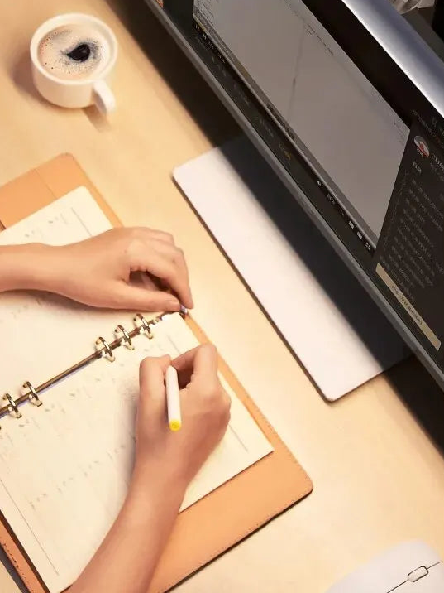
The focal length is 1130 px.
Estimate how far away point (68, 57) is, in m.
1.165
